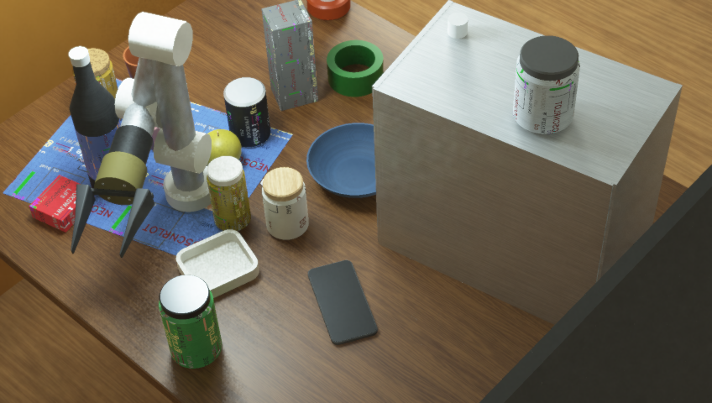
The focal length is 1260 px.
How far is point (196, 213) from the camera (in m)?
2.16
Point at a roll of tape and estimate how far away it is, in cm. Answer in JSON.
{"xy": [354, 56], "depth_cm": 238.8}
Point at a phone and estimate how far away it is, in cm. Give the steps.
Pixel: (342, 302)
Edge pixels: (320, 310), (364, 294)
Apparent size = √((364 - 320)² + (310 - 294)²) = 47 px
True size ≈ 7.6 cm
Depth = focal length × true size / apparent size = 1260 × 7.6 / 47 = 203.7 cm
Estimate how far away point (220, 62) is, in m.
2.42
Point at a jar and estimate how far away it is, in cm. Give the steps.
Pixel: (285, 203)
Edge pixels: (281, 167), (289, 239)
Apparent size = √((289 - 281)² + (239 - 167)²) = 72 px
True size ≈ 12.4 cm
Depth = focal length × true size / apparent size = 1260 × 12.4 / 72 = 217.0 cm
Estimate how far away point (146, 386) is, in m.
2.69
